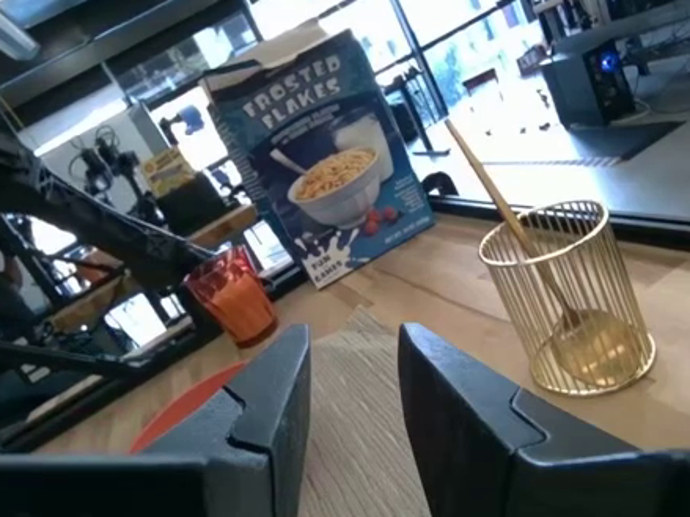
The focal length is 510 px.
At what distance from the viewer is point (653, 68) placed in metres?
3.69

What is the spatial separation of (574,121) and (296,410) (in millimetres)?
3793

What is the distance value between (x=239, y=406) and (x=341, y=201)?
69.7cm

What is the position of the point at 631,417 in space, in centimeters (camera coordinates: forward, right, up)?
(33.2, 18.0, -10.0)

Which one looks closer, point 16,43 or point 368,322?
point 368,322

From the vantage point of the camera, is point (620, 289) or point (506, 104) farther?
point (506, 104)

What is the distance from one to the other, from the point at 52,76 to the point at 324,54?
358.7 cm

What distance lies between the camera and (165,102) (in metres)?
3.57

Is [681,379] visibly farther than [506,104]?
No

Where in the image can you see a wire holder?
[568, 299]

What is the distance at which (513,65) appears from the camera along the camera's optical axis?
153.50 inches

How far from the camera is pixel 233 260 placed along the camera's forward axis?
0.71m

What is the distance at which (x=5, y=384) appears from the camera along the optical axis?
737 mm

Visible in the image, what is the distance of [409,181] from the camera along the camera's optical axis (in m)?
0.78

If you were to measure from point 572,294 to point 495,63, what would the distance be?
3.96 meters

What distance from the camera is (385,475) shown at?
370mm

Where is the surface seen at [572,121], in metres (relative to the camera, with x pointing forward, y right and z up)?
(3.454, 1.481, 0.893)

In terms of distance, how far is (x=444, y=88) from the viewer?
3.85 m
